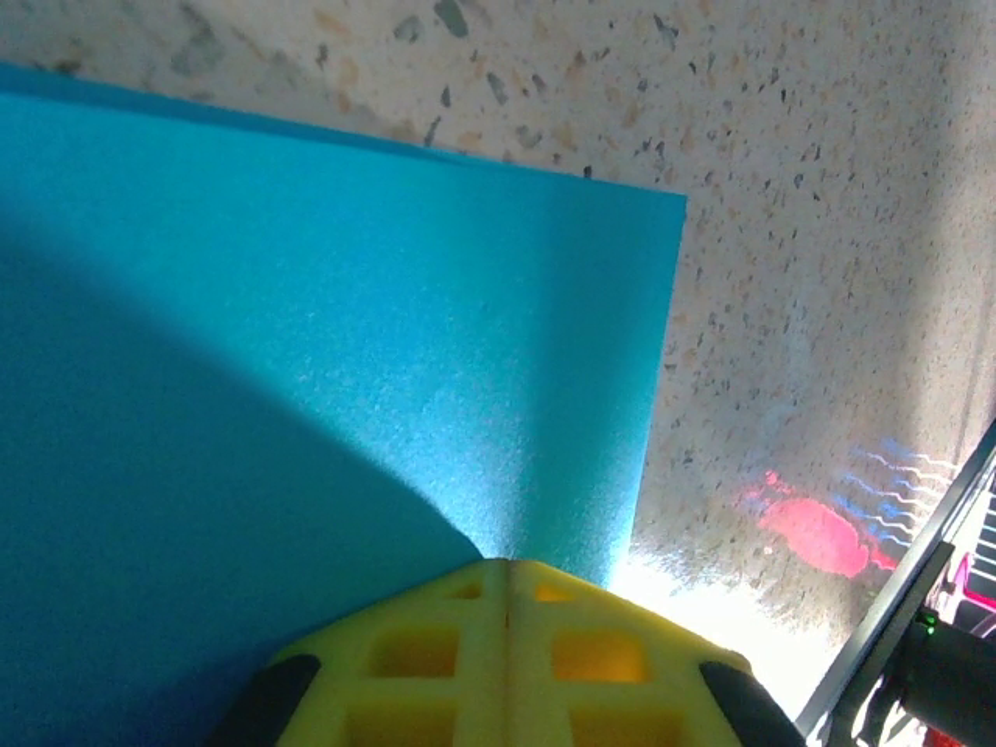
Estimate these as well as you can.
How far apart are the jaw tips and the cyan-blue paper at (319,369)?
50 mm
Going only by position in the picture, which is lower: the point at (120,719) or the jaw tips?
the point at (120,719)
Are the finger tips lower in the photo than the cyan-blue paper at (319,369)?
yes
